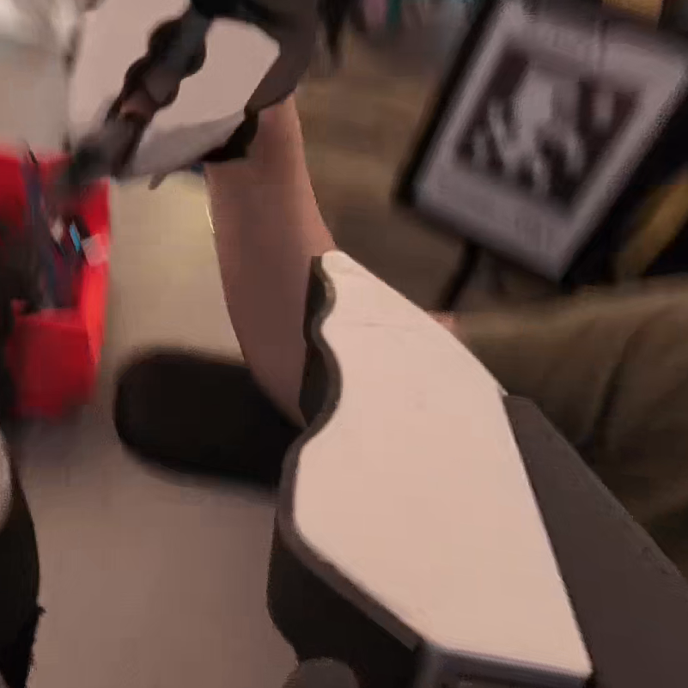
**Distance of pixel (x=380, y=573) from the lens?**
7.3cm.

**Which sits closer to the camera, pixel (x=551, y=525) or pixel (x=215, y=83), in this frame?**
Pixel (x=551, y=525).

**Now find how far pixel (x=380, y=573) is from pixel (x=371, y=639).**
0.6cm.

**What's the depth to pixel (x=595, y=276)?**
91.1cm.

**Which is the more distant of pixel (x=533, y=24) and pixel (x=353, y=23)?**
Pixel (x=353, y=23).

